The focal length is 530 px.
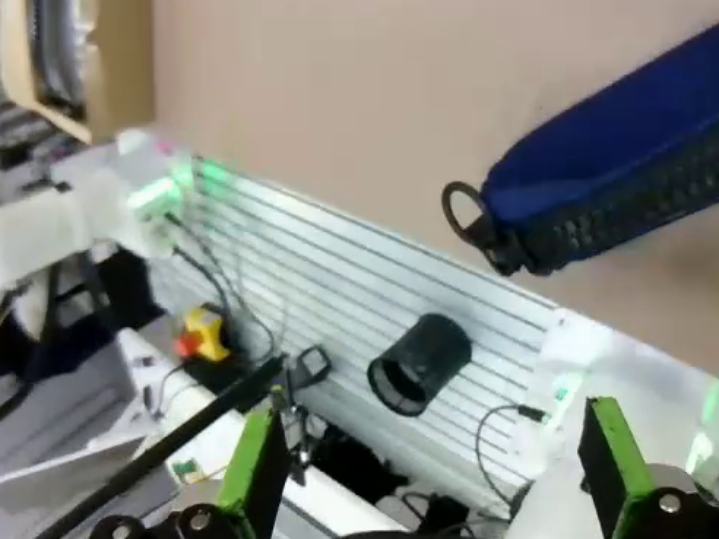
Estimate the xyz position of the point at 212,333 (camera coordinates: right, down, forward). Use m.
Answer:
(-0.263, 0.113, 0.926)

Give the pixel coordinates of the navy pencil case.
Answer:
[665, 135]

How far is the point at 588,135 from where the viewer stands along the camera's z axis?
25.4cm

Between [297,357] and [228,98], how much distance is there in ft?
1.61

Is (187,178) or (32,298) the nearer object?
(187,178)

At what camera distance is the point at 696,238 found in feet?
0.87

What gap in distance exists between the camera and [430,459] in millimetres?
756

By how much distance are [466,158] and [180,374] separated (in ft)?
2.60

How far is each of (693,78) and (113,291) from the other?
2368mm

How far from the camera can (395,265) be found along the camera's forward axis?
0.64 m

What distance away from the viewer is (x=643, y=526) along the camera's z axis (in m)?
0.08

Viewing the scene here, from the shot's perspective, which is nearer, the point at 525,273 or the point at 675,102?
the point at 675,102

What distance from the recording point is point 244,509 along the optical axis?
0.10m

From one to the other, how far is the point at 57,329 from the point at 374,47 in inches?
116.00

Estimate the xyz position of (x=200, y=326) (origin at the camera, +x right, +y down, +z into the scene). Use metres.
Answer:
(-0.284, 0.100, 0.924)

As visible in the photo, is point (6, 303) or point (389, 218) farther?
point (6, 303)

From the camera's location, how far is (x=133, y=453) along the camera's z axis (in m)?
0.87

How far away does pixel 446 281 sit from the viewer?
0.60m
